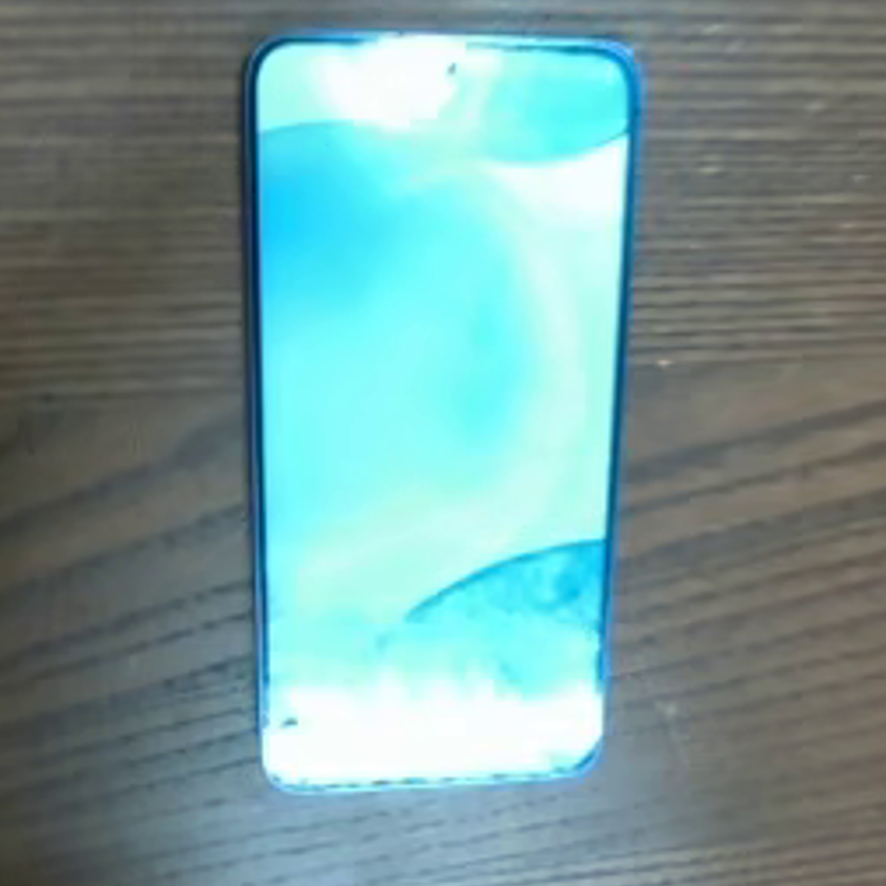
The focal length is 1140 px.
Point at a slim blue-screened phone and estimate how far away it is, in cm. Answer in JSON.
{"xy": [439, 145], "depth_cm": 21.9}
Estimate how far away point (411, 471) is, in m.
0.233
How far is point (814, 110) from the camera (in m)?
0.236
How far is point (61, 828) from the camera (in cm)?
25.1
